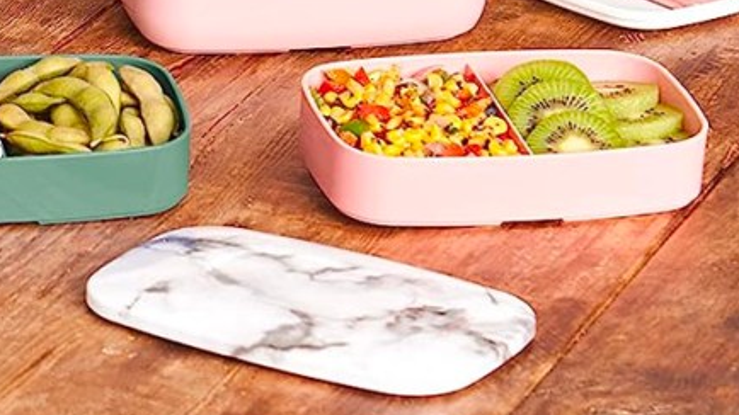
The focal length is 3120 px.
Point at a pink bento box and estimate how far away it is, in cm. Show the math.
Position in the image: (506, 176)
Edges: (309, 165), (702, 152)
Size in the image = sqrt((702 - 309)**2 + (165 - 152)**2) = 393 px
Actual size ~ 16.7 cm
Distance from the camera = focal length * actual size / size in the image = 3120 * 16.7 / 393 = 132.6 cm
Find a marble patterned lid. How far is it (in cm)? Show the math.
Position in the image: (312, 312)
Edges: (92, 276), (528, 342)
Size in the image = sqrt((528 - 92)**2 + (342 - 276)**2) = 441 px
Actual size ~ 17.6 cm
Distance from the camera = focal length * actual size / size in the image = 3120 * 17.6 / 441 = 124.5 cm
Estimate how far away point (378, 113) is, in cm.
136.0
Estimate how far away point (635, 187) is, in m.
1.334
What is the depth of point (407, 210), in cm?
132.4
